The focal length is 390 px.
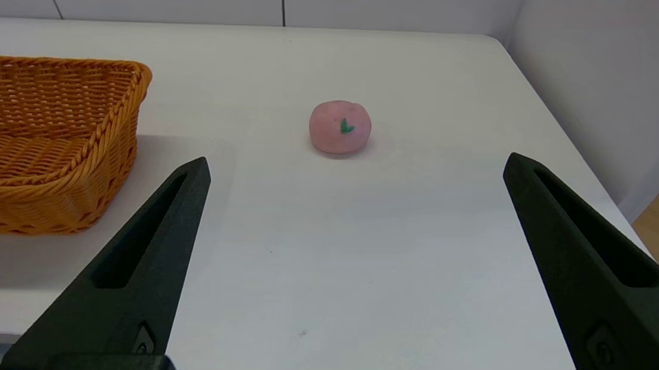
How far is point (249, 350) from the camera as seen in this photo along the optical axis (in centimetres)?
24.5

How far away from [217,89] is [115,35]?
27.2 cm

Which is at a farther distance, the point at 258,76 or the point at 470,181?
the point at 258,76

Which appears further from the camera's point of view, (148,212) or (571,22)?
(571,22)

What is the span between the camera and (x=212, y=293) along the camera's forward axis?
27.5cm

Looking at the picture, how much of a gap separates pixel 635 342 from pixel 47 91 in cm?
46.8

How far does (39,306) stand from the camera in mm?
262

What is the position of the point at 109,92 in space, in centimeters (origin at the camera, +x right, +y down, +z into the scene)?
(-21.5, -9.0, 37.0)

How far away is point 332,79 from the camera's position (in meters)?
0.53

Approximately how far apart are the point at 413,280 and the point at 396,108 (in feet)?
0.81

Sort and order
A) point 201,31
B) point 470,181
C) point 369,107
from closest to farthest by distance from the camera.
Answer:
1. point 470,181
2. point 369,107
3. point 201,31

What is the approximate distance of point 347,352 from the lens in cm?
24.7

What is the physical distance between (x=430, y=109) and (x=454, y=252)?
0.22 meters

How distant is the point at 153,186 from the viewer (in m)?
0.36

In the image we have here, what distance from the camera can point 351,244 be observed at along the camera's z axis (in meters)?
0.31

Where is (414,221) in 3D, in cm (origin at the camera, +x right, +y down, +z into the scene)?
(7.3, 3.2, 33.4)

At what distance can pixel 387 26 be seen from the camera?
0.66 meters

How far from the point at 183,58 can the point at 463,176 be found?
0.43 meters

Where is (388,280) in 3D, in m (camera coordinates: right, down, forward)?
(0.044, 0.071, 0.289)

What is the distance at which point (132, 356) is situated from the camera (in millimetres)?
60

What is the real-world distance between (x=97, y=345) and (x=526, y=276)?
30.2 centimetres

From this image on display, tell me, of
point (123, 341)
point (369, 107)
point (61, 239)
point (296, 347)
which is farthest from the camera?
point (369, 107)

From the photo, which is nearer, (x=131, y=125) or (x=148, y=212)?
(x=148, y=212)
